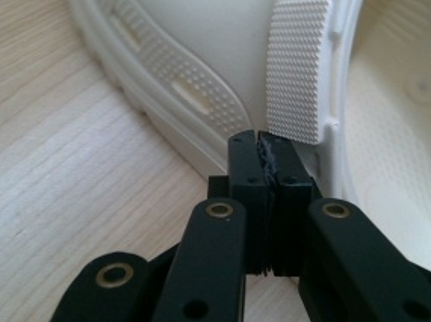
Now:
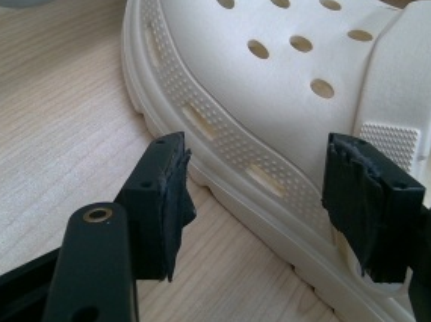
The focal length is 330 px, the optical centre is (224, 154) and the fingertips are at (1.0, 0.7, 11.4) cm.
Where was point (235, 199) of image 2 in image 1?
[170, 124]
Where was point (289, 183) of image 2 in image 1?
[211, 94]
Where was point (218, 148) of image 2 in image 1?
[145, 60]
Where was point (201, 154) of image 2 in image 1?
[132, 70]
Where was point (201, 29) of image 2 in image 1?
out of view
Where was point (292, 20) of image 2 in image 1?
out of view
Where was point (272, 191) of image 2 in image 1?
[198, 107]
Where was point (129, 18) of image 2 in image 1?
out of view
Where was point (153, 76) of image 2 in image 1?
out of view
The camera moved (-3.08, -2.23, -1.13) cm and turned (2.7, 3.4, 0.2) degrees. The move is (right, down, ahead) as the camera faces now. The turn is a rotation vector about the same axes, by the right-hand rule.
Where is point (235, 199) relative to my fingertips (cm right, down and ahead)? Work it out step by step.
Match in image 1: (170, 124)
Lens distortion: small
With the camera's turn undone = (170, 124) rotated by (-2.7, -3.4, -0.2) degrees = (150, 140)
Shift in x = 150 - 235 = -85 px
Pixels from centre = 150 - 224 = -74 px
Depth = (focal length * move right - pixels from centre * move ahead) / shift = (330 * (-3.08) - (-74) * (-1.13)) / (-85) = (-1016.4 - 83.62) / (-85) = -1100.02 / (-85) = 12.9 cm
Right of the camera = (x - centre x) * depth / focal length = (235 - 224) * 12.9 / 330 = 0.4 cm
Down from the camera = (y - centre y) * depth / focal length = (199 - 154) * 12.9 / 330 = 1.8 cm
From the fingertips = (right, down, depth) - fingertips = (0.4, 1.8, 12.9) - (1.0, 0.7, 11.4) = (-0.6, 1.1, 1.5) cm
Between the fingers? maybe
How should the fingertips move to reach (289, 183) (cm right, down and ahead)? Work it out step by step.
Match in image 1: (211, 94)
Lens distortion: small
With the camera's turn undone = (211, 94) rotated by (-2.7, -3.4, -0.2) degrees = (191, 110)
Shift in x = 191 - 289 = -98 px
Pixels from centre = 191 - 224 = -33 px
Depth = (focal length * move right - pixels from centre * move ahead) / shift = (330 * (-3.08) - (-33) * (-1.13)) / (-98) = (-1016.4 - 37.29) / (-98) = -1053.69 / (-98) = 10.8 cm
Right of the camera = (x - centre x) * depth / focal length = (289 - 224) * 10.8 / 330 = 2.1 cm
Down from the camera = (y - centre y) * depth / focal length = (183 - 154) * 10.8 / 330 = 0.9 cm
From the fingertips = (right, down, depth) - fingertips = (2.1, 0.9, 10.8) - (1.0, 0.7, 11.4) = (1.1, 0.2, -0.6) cm
Between the fingers? yes
